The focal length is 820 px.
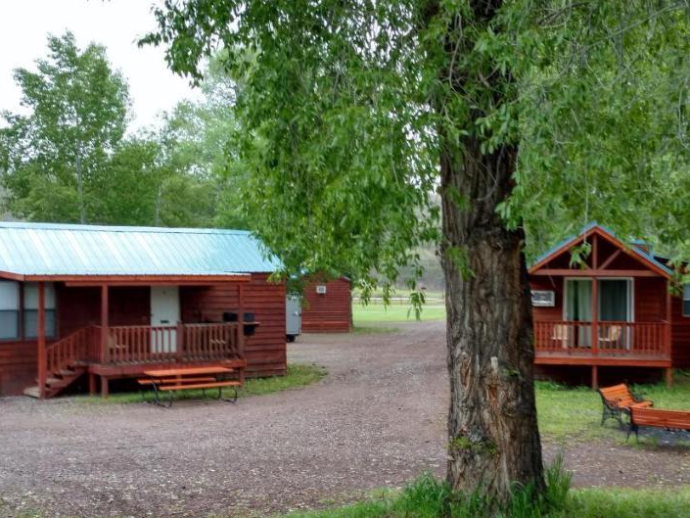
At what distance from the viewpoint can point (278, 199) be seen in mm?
7790

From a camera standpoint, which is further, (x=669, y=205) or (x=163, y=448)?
(x=163, y=448)

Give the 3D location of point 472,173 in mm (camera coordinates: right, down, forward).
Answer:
(1063, -709, 6798)

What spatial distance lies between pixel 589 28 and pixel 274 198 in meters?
3.22

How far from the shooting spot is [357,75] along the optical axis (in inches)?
257

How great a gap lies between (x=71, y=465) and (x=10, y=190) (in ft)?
88.9

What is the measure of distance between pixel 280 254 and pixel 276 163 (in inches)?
72.6

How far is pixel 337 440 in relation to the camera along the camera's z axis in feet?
42.5

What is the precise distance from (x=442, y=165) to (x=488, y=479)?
8.64 ft

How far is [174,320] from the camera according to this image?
69.0ft

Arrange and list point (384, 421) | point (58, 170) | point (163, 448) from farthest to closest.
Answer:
point (58, 170)
point (384, 421)
point (163, 448)

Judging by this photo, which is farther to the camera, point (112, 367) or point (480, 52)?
point (112, 367)

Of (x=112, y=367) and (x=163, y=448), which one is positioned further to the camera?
(x=112, y=367)

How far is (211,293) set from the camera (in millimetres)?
21475

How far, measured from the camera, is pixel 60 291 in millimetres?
19382

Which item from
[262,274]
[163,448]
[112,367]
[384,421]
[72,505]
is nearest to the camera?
[72,505]

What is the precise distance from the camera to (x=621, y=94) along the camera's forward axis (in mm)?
6320

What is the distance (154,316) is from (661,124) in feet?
52.3

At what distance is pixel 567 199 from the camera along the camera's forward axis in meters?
6.24

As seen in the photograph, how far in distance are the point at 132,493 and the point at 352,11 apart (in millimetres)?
5886

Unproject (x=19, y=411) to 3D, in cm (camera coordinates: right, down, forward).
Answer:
(-625, 295, 1625)

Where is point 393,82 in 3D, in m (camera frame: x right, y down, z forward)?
(0.38, -1.36, 6.36)

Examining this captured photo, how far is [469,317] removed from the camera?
22.1 feet
